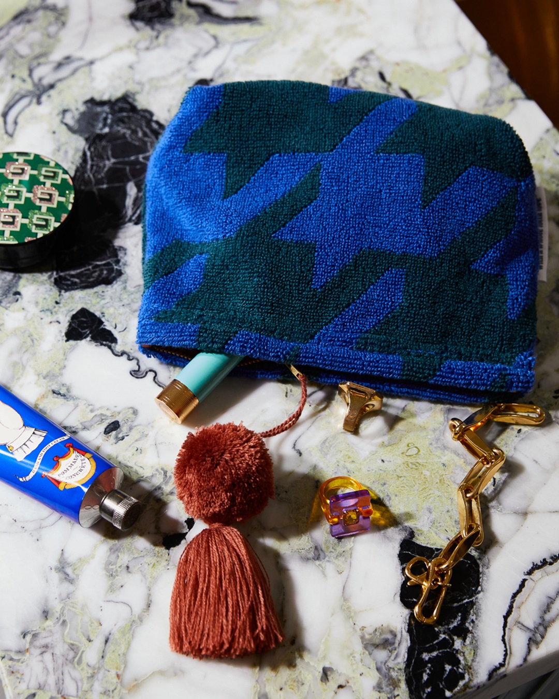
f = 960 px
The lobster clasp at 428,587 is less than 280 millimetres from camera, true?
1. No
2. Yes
1
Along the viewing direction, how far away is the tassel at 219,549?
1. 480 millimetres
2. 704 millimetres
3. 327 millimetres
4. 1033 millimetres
1
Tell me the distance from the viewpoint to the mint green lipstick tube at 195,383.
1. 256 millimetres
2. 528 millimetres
2
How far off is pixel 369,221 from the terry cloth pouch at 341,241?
20 millimetres.
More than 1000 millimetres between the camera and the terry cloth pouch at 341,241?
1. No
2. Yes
1
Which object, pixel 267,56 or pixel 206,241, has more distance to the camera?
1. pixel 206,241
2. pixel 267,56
2
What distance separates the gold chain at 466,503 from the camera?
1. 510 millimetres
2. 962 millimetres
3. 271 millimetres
1
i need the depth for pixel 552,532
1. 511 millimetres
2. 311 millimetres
1
